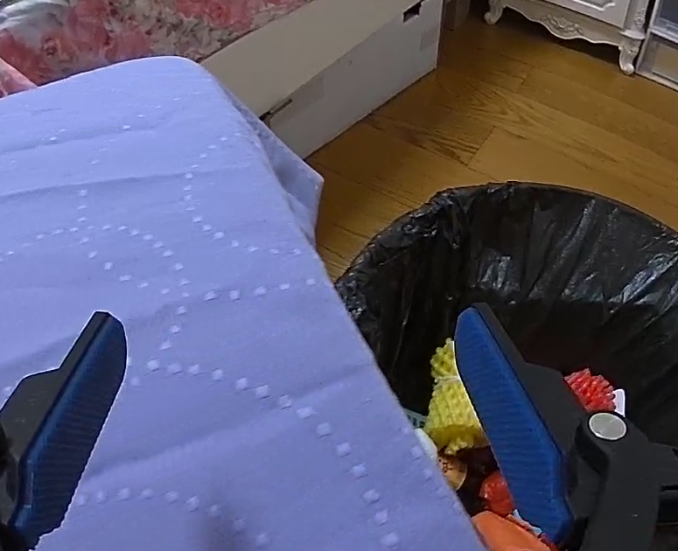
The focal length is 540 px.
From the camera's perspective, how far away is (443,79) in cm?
140.1

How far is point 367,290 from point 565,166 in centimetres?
108.1

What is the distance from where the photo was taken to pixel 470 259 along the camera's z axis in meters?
0.345

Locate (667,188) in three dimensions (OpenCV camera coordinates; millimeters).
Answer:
(831, -179, 1155)

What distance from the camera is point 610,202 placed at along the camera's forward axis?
32.9 centimetres

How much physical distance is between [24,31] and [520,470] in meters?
0.576

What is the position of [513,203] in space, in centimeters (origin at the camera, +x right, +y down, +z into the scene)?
(11.6, -4.4, 33.9)

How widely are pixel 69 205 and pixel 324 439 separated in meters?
0.151

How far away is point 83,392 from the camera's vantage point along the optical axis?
0.301 feet

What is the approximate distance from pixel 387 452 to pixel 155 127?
0.193 metres

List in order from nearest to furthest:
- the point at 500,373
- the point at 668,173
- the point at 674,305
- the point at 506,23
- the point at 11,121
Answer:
1. the point at 500,373
2. the point at 11,121
3. the point at 674,305
4. the point at 668,173
5. the point at 506,23

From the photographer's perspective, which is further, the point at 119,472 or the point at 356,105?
the point at 356,105

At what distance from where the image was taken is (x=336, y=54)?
99.9 centimetres

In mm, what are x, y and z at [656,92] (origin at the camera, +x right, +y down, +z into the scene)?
(1028, -528, 1420)

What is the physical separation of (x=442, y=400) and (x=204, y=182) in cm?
19.8

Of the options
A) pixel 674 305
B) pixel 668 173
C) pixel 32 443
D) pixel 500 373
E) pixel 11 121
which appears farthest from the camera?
pixel 668 173

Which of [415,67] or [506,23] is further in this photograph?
[506,23]

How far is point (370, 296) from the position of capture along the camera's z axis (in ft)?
0.957

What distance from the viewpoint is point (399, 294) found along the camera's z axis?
324mm

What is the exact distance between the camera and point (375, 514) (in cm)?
14.5

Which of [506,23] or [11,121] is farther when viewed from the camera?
[506,23]

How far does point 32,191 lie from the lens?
0.728ft

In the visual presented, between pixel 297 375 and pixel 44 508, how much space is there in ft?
0.359
